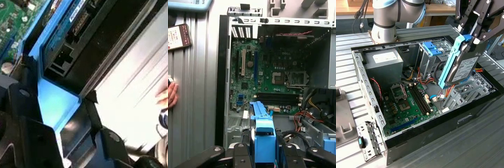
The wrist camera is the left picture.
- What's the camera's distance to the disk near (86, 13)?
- 14.3cm
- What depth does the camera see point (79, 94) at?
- 15.2cm
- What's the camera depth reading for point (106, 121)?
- 56.5cm
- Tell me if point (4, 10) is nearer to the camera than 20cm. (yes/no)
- no
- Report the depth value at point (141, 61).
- 51.9cm
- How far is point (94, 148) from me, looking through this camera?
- 12.1cm
